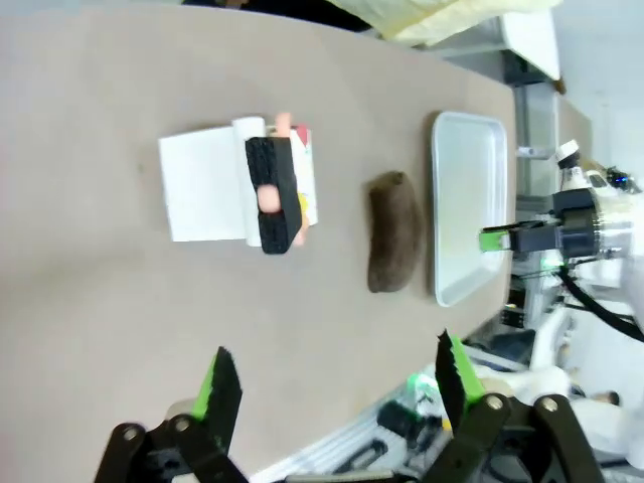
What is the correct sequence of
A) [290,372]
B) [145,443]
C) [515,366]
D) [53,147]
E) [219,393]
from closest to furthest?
[145,443] → [219,393] → [53,147] → [290,372] → [515,366]

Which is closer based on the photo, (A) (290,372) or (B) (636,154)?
(A) (290,372)

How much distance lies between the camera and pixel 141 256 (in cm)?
32.1

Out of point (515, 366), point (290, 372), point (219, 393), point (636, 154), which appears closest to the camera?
point (219, 393)

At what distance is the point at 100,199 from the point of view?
0.934ft

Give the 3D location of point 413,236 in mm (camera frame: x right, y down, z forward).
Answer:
(122, -34, 520)

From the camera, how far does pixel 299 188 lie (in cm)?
35.3

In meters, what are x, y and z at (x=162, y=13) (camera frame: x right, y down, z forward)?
(-0.167, -0.246, 0.277)

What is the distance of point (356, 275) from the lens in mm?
521

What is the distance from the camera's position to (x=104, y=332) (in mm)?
304

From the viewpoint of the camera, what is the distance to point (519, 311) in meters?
1.949

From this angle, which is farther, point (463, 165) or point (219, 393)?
point (463, 165)

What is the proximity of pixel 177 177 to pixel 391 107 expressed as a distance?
0.344 metres

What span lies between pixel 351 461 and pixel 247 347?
23.54 inches

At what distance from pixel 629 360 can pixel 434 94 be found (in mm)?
3629

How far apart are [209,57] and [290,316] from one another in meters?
0.320

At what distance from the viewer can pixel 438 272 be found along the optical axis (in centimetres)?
62.8

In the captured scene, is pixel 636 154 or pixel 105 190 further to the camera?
pixel 636 154

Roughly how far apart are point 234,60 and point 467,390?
14.90 inches

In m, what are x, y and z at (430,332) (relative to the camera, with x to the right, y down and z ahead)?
(0.200, 0.144, 0.692)

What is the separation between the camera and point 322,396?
1.713 ft

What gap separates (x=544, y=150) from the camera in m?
1.693

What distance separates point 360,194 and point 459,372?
40.6 cm
